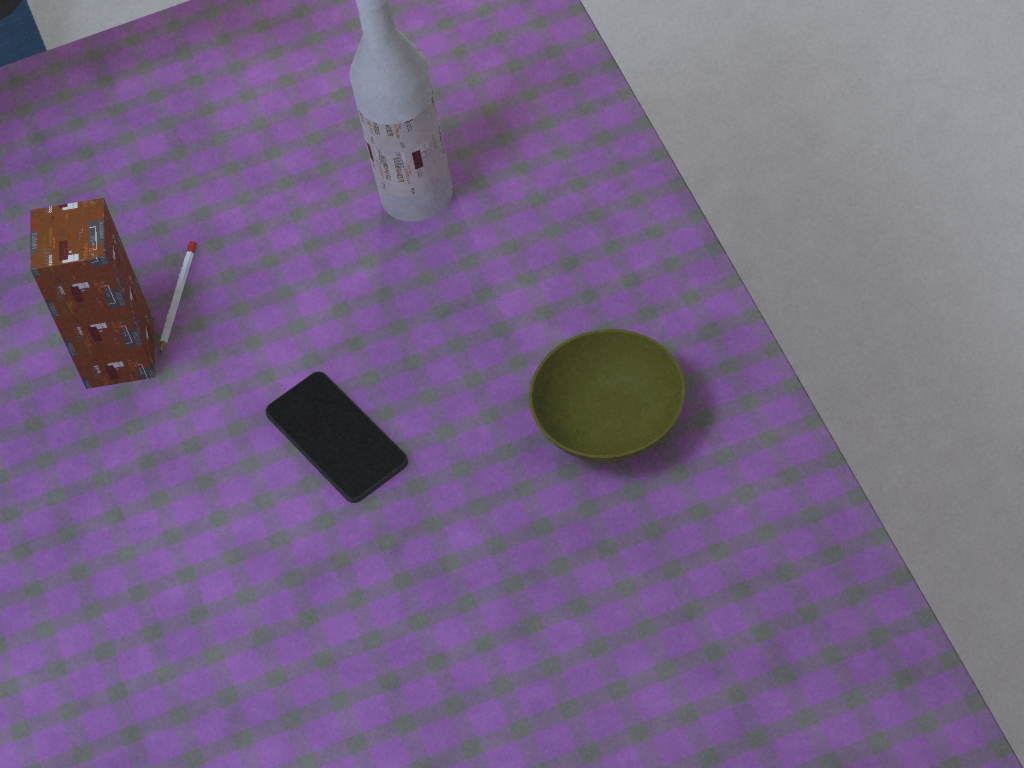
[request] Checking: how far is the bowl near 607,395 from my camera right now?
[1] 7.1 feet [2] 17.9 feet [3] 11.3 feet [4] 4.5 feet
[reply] 1
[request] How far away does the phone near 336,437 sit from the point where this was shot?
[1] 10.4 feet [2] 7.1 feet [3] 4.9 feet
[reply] 2
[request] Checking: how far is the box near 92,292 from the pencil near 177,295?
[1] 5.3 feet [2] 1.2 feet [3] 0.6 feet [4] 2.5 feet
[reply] 3
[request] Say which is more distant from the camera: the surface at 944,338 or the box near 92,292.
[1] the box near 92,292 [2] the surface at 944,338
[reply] 2
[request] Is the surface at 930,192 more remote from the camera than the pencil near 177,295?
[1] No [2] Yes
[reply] 2
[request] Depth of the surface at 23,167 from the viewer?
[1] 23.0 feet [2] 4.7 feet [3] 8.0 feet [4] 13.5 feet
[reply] 3
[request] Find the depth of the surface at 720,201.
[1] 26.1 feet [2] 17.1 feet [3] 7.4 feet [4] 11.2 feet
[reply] 4
